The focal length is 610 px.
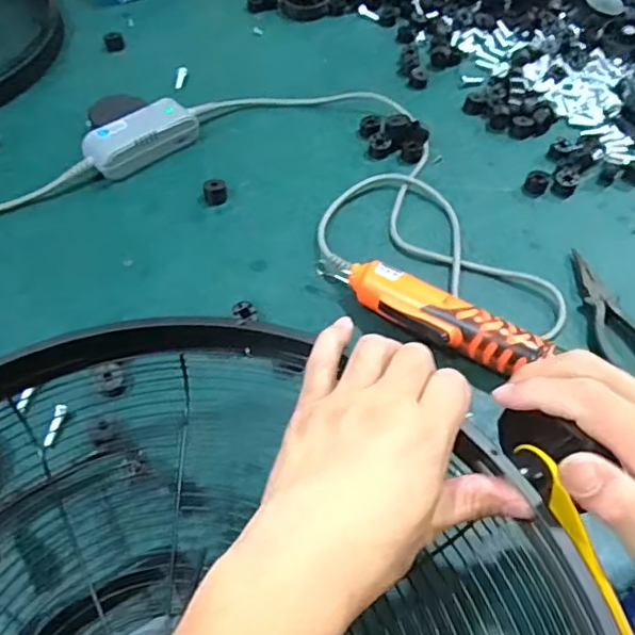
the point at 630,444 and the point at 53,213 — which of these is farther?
the point at 53,213

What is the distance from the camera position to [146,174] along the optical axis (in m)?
0.665

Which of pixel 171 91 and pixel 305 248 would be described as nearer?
pixel 305 248

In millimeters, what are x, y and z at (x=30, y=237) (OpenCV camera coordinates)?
(-286, -80, 608)

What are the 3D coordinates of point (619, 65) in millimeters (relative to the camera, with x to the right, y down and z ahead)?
(392, -327, 792)

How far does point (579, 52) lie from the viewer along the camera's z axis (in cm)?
81.0

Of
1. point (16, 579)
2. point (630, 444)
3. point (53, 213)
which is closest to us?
point (630, 444)

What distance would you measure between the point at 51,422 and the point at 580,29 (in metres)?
0.819

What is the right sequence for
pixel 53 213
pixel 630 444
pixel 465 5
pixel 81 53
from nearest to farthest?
pixel 630 444, pixel 53 213, pixel 81 53, pixel 465 5

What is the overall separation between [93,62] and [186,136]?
0.208 metres

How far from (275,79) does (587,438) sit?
0.643 meters

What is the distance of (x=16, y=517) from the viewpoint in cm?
41.3

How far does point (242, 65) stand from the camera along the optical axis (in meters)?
0.802

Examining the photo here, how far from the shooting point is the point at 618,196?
2.183ft

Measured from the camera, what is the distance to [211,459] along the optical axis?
0.465 m

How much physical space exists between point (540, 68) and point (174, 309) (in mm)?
589

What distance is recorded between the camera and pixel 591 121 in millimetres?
748

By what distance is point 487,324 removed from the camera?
1.663 feet

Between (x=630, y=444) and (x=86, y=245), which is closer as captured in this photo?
(x=630, y=444)

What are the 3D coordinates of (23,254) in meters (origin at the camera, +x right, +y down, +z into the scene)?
(-0.287, -0.062, 0.597)

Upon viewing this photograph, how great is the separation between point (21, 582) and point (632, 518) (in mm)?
368

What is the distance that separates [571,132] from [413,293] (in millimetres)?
353

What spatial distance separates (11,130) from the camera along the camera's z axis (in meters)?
0.701
